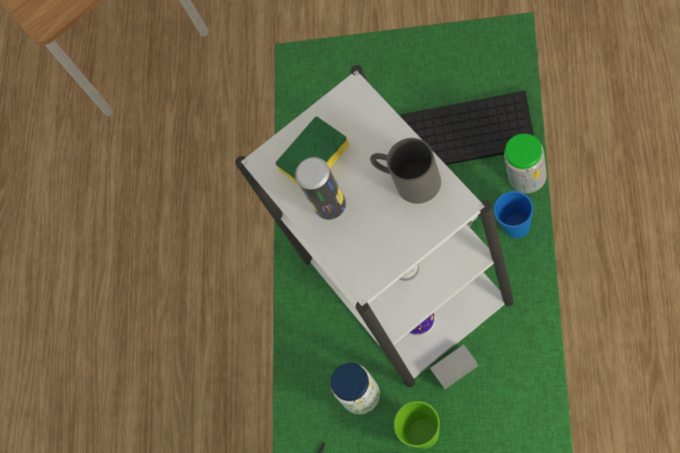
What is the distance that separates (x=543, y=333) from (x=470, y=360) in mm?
152

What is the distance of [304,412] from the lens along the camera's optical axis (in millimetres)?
2292

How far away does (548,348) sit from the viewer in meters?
2.238

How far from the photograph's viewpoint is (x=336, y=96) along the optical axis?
1.973 meters

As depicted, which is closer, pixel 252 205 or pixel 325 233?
pixel 325 233

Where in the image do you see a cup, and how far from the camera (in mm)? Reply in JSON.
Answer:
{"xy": [514, 213], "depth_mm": 2343}

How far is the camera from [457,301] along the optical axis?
2300mm

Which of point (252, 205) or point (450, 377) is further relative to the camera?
point (252, 205)

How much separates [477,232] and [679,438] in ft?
3.015

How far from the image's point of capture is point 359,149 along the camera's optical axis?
1927mm

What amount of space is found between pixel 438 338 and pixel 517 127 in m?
0.469

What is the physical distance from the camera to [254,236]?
130.74 inches

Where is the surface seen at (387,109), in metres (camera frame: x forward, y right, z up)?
(1.944, 0.079, 0.193)

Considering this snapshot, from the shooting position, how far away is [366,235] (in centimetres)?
186.9

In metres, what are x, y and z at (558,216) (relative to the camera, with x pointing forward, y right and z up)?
(3.155, 0.585, 0.028)

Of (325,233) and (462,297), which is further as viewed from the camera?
(462,297)

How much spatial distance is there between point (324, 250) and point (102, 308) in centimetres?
161.2

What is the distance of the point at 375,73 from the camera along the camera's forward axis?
253.4cm
